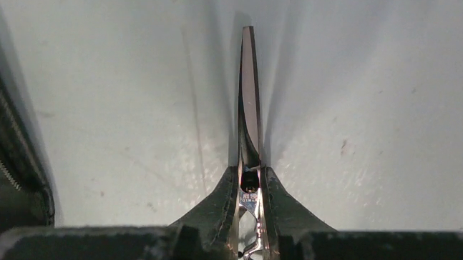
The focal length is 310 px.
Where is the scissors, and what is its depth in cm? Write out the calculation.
Position in the image: (250, 164)
Edges: (237, 148), (261, 148)
Span in pixels = 261 - 237 = 24 px
True span: about 1.1 cm
Distance = focal length * true span / span in pixels = 310 * 1.1 / 24 = 14.2 cm
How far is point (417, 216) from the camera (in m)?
0.179
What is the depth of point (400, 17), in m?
0.108
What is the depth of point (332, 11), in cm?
10.6
